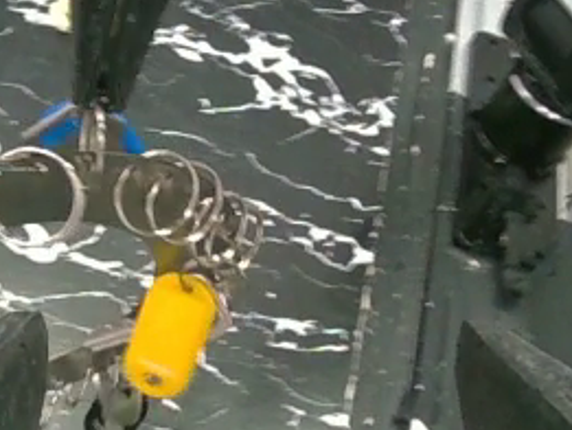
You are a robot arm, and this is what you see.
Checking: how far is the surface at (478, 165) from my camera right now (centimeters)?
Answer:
56.9 cm.
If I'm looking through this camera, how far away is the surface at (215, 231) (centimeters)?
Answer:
23.3 cm.
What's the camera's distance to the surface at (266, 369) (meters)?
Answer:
0.449 m.
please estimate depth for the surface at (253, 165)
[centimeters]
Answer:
52.3 cm.
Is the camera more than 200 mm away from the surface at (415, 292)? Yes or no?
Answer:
Yes.
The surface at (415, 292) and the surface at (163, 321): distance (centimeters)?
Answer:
28.9 cm.
